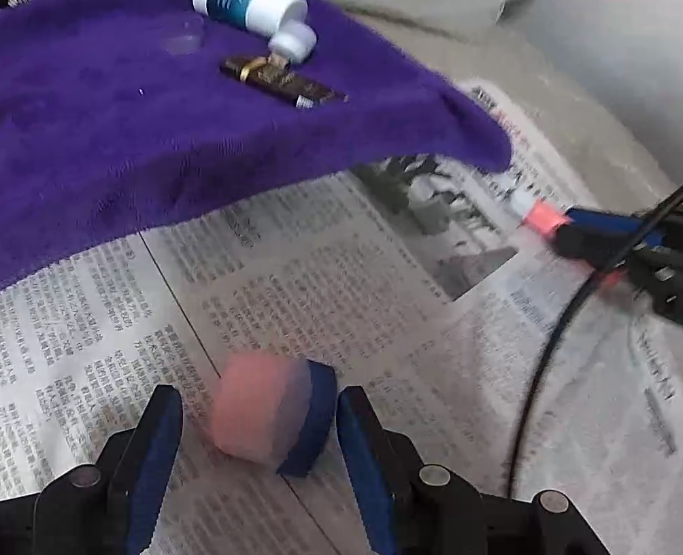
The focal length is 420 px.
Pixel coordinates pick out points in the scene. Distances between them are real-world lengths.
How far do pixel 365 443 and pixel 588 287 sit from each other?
0.589 ft

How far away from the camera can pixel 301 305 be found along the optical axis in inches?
6.14

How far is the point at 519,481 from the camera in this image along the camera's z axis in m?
0.138

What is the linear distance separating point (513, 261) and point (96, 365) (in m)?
0.193

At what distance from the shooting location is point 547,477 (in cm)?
14.2

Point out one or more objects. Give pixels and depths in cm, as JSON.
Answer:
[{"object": "pink-and-blue cap", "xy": [273, 410], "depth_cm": 11.1}, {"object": "purple towel", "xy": [103, 138], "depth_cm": 16.6}]

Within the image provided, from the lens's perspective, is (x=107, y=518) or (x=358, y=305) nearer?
(x=107, y=518)

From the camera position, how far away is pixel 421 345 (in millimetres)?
161

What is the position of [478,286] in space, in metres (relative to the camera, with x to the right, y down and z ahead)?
(0.064, 0.004, 0.186)

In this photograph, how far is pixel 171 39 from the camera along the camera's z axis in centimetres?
22.5

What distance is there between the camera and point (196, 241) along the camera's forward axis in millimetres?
157

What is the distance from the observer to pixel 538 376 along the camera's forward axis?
16.6 cm

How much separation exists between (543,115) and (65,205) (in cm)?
35.8

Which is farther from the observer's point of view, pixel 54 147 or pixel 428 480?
pixel 54 147

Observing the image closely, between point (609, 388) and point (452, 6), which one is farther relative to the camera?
point (452, 6)

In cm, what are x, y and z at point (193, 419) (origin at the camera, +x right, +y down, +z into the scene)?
(-4.6, 4.6, 12.3)

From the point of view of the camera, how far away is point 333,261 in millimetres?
171

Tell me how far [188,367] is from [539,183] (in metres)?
0.234
